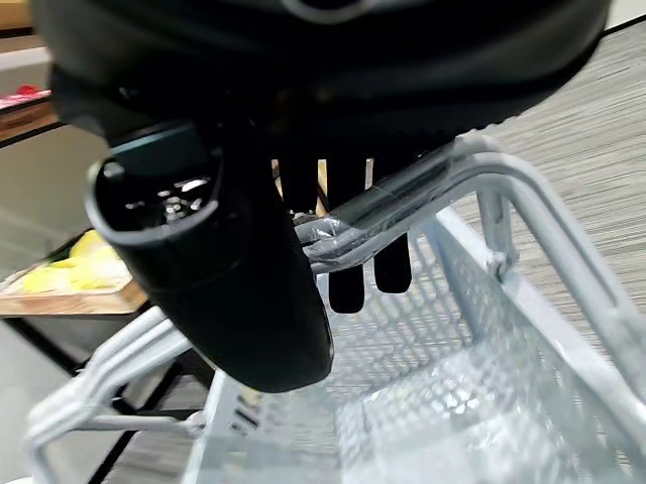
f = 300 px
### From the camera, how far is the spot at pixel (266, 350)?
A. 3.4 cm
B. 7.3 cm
B

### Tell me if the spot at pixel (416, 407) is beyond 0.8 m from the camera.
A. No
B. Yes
A

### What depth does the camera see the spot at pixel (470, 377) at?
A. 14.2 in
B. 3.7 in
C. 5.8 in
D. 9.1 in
A

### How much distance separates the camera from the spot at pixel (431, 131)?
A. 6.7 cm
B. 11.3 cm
A

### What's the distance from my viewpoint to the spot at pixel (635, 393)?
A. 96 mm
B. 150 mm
B

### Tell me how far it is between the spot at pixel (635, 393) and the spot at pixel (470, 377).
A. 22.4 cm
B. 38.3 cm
A

